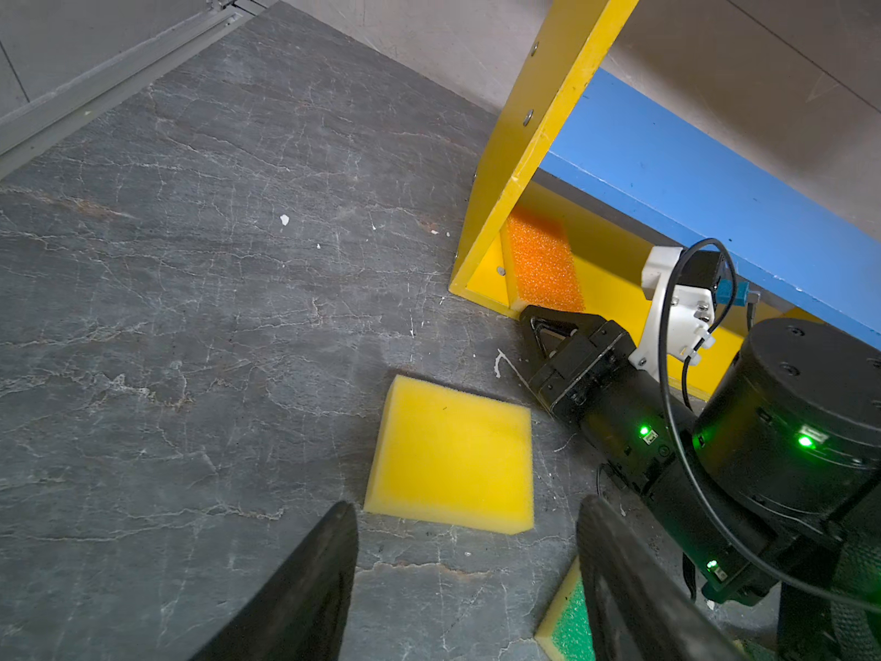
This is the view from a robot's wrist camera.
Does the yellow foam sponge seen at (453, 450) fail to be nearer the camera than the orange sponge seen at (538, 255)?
no
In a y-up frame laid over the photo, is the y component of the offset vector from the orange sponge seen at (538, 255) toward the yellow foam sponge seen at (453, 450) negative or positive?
negative
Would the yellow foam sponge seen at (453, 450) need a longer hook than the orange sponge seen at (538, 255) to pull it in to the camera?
no
